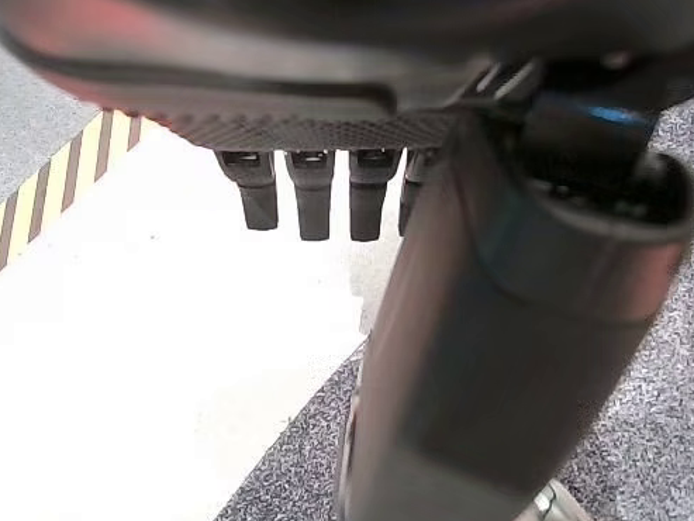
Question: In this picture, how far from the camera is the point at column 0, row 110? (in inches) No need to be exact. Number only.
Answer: 28

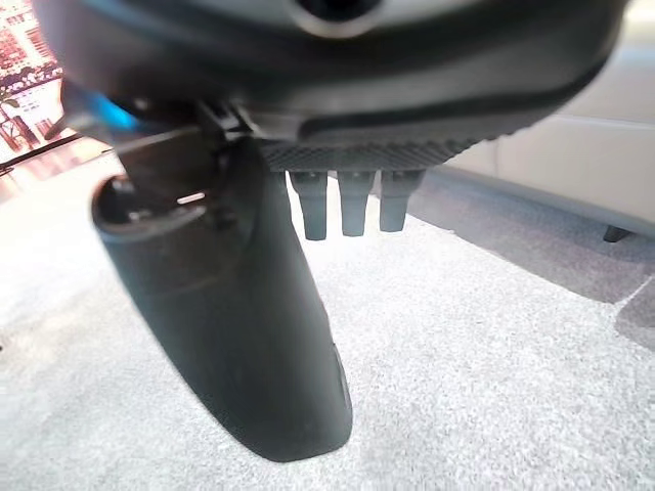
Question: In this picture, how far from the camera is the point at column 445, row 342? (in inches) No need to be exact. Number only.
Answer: 19

